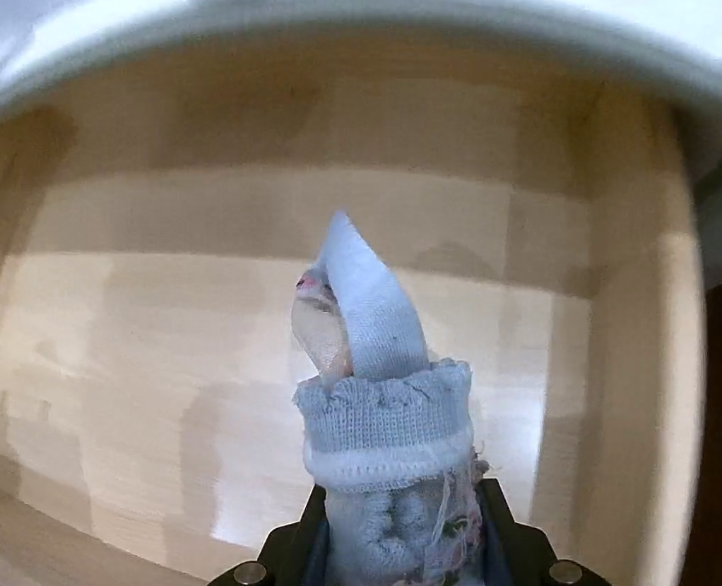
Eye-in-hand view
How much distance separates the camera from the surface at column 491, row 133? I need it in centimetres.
About 20.1 cm.
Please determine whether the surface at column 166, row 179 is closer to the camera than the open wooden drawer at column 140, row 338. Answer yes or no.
No.
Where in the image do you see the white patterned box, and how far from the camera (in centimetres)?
There isn't a white patterned box in this view.
